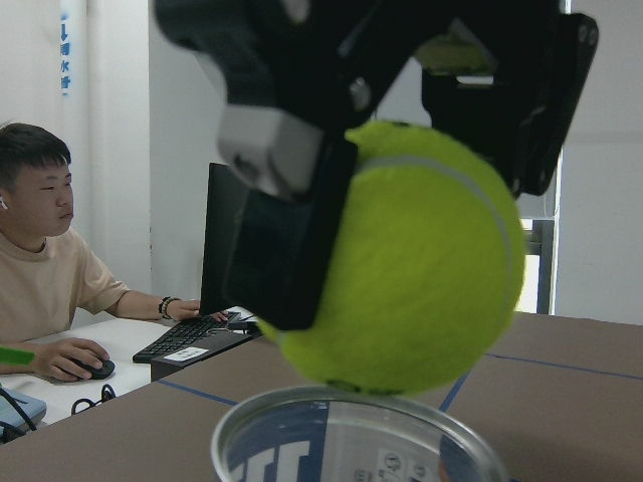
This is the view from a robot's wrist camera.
point (62, 59) z distance from camera: 216 cm.
measured depth of point (125, 160): 224 cm.
est. distance point (150, 423) to point (288, 347): 55 cm.
